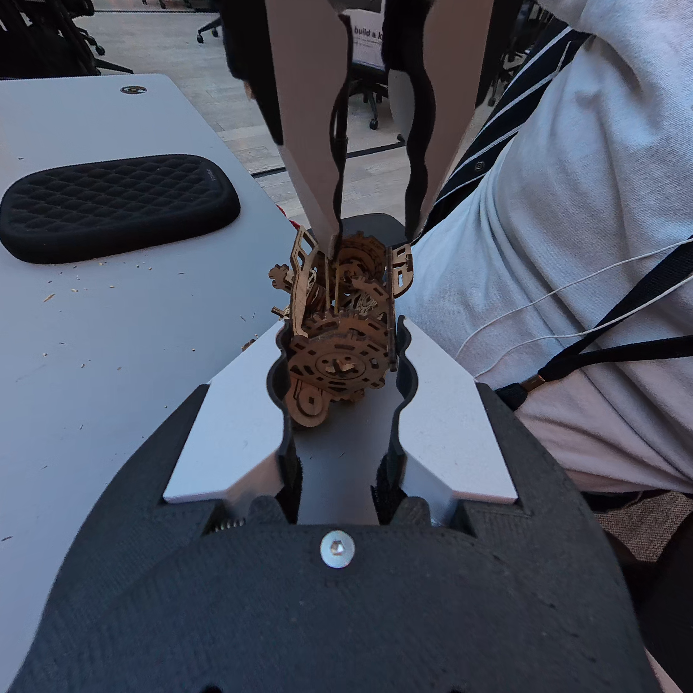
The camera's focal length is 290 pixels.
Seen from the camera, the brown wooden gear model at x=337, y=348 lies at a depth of 127 millimetres.
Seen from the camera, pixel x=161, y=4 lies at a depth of 4082 millimetres.
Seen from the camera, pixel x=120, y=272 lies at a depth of 228 millimetres.
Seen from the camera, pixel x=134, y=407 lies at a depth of 169 millimetres.
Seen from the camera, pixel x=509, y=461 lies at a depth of 68 millimetres.
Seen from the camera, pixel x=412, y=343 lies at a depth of 112 millimetres.
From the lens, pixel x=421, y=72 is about 108 millimetres away.
